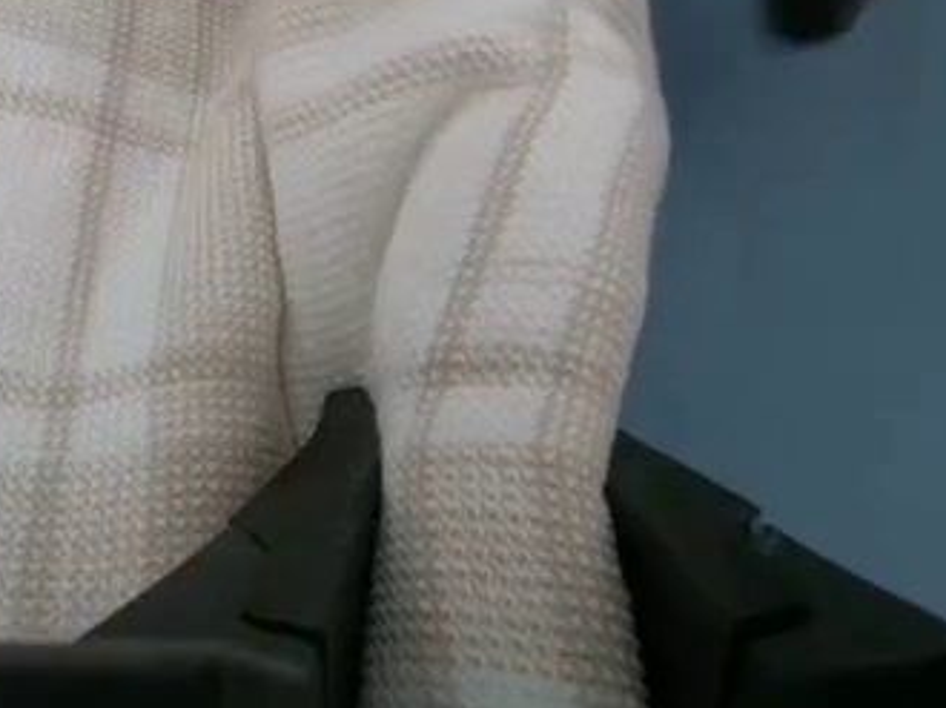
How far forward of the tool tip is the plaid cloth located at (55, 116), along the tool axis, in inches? ~1.8 inches
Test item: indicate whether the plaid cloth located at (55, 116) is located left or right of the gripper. left
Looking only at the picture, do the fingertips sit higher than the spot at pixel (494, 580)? yes
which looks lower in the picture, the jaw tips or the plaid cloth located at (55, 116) the jaw tips
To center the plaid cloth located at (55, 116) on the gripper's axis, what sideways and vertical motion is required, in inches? 2.3 inches left, 1.3 inches up
